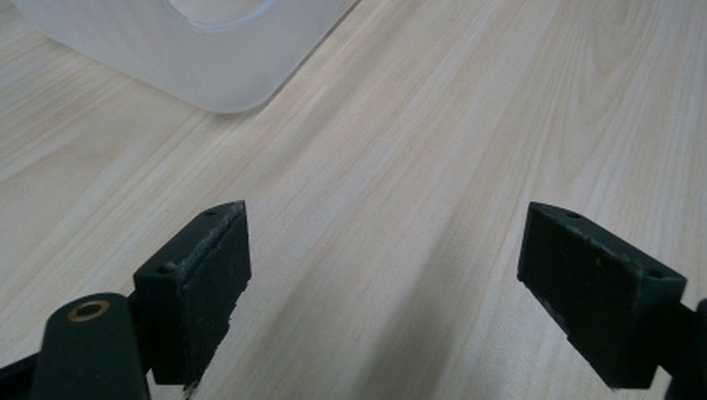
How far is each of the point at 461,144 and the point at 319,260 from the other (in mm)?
85

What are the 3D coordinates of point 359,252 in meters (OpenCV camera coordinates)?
(0.002, 0.020, 0.136)

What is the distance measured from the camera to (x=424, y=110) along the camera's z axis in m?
0.17

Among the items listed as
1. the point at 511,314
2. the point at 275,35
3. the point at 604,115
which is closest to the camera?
the point at 511,314

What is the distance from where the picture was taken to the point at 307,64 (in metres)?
0.18

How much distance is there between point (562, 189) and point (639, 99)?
0.08 m

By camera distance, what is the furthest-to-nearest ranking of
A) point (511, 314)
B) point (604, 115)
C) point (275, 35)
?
point (604, 115)
point (275, 35)
point (511, 314)

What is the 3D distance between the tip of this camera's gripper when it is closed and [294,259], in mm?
40

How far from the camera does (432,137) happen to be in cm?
16.7

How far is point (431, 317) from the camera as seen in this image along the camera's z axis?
12.6cm

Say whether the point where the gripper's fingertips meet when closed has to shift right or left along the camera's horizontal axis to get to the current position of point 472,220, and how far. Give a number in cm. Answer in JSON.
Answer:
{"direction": "right", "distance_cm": 3.9}

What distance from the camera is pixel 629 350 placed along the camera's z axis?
0.203ft

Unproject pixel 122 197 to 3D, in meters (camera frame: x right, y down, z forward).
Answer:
(-0.091, -0.001, 0.141)

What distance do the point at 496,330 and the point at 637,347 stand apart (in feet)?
0.22

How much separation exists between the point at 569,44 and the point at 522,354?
7.09 inches

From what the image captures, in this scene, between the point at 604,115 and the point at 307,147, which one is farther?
the point at 604,115

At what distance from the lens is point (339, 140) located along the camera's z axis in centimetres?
16.2

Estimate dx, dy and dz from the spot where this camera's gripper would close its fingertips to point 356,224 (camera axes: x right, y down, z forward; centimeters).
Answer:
(-0.9, 0.2, 2.9)

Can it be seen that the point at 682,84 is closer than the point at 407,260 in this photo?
No

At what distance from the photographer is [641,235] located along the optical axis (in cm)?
14.8

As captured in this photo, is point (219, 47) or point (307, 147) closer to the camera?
point (219, 47)

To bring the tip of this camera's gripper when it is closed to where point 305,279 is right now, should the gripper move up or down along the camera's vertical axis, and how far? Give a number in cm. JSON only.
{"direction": "down", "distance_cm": 2.1}

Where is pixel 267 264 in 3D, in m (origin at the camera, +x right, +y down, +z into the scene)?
(-0.031, 0.023, 0.132)

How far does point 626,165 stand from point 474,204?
7.9 cm

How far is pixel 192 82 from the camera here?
142mm

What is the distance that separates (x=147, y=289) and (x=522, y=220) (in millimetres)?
135

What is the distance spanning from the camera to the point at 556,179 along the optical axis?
6.27 inches
